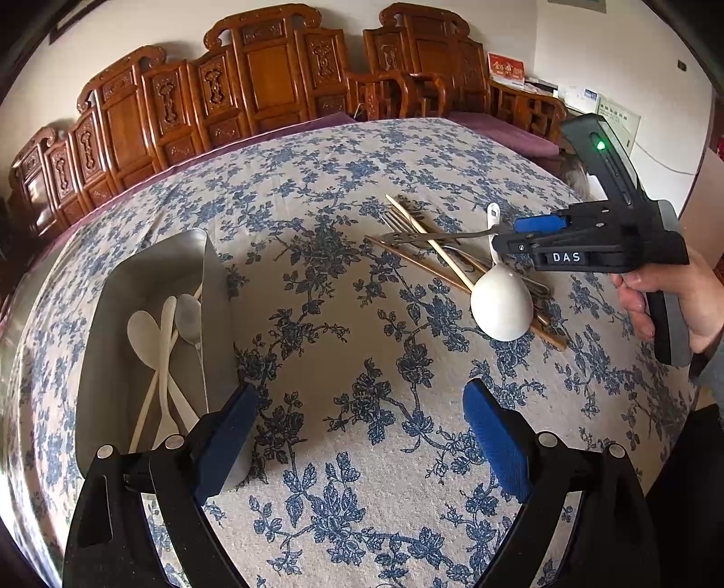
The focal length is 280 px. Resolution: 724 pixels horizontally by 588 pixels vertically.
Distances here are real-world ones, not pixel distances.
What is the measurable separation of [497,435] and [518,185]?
0.40 metres

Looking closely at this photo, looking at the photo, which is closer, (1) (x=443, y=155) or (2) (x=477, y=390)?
(2) (x=477, y=390)

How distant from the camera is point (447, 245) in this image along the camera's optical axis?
0.25 metres

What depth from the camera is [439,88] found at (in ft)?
2.03

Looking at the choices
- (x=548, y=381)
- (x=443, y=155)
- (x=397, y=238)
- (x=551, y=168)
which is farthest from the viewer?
(x=551, y=168)

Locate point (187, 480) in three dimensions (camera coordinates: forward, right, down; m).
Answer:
(0.055, -0.048, 0.048)

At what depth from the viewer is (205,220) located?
1.044ft

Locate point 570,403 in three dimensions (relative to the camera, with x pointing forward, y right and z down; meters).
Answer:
(0.151, 0.152, 0.069)

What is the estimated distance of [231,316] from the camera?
0.704ft

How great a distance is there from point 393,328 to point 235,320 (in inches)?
5.04

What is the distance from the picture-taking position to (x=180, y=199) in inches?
14.97

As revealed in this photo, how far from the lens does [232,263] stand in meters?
0.26

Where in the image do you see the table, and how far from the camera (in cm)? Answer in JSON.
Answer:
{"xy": [340, 281], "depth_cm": 23.3}

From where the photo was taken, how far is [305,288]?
23.0 cm

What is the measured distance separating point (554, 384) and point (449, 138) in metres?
0.52

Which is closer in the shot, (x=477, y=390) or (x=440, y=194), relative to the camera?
(x=477, y=390)

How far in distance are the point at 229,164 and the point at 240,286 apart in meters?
0.37

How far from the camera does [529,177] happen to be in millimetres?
373
